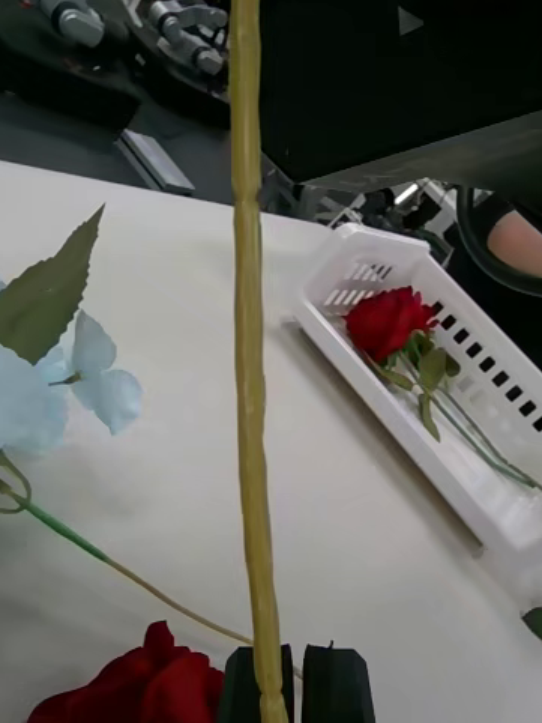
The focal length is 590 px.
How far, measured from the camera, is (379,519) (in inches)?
18.90

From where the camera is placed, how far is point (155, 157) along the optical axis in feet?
8.760

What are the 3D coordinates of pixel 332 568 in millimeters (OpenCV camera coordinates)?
(42, 143, 401)

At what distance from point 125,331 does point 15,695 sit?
0.265 metres

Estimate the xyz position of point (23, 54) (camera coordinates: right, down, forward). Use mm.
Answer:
(-933, -1158, 2267)

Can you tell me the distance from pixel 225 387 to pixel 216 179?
9.567 ft

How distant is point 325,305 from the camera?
672mm

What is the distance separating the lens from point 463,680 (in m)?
0.402

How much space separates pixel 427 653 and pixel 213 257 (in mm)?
428

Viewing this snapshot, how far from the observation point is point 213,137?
12.258 feet

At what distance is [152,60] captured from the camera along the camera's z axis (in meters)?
3.367

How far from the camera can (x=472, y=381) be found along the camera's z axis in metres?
0.762

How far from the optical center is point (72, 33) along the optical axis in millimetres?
2481

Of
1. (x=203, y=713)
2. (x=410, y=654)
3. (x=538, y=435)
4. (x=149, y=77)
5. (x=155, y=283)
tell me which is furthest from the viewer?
(x=149, y=77)

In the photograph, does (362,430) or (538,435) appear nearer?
(362,430)

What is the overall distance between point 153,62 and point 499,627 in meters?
3.571

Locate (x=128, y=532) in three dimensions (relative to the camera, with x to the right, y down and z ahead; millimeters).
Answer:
(-77, 93, 321)

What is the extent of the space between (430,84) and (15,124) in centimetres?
252.0

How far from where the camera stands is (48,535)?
11.46 inches

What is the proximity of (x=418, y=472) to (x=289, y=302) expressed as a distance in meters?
0.239

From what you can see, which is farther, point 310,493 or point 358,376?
point 358,376

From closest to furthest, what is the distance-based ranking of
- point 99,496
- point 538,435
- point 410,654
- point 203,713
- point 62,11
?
point 203,713, point 99,496, point 410,654, point 538,435, point 62,11

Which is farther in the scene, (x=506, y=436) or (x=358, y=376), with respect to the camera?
(x=506, y=436)
